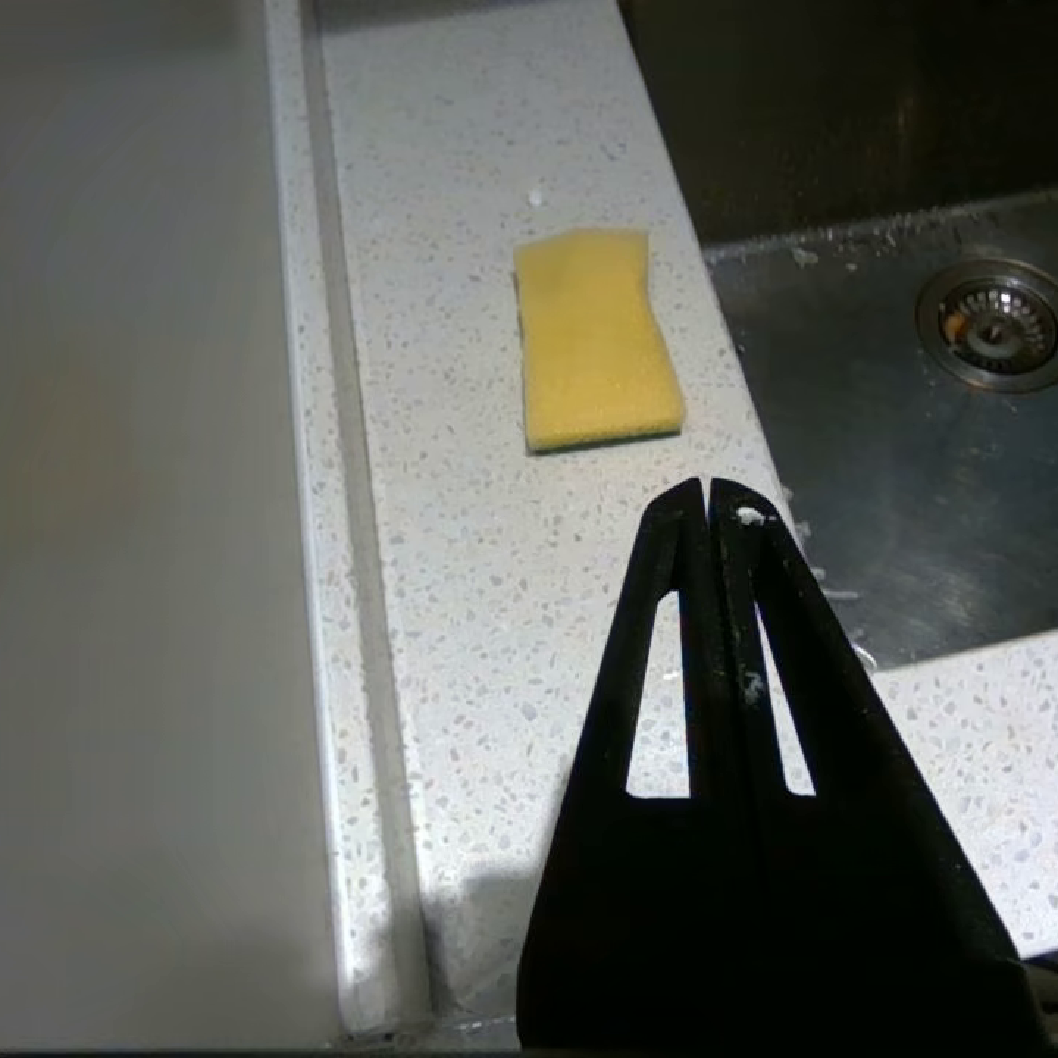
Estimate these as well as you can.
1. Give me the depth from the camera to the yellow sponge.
13.9 inches
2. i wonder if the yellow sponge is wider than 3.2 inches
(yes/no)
no
